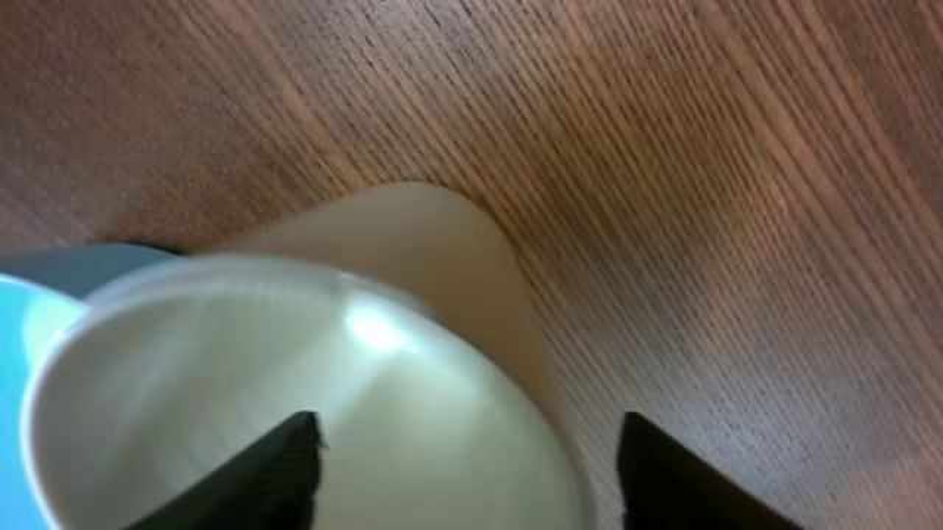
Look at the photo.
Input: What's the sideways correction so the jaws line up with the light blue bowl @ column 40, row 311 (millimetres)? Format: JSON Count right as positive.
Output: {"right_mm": -136}
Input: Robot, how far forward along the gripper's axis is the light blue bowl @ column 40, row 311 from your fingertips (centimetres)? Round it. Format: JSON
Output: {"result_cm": 6}
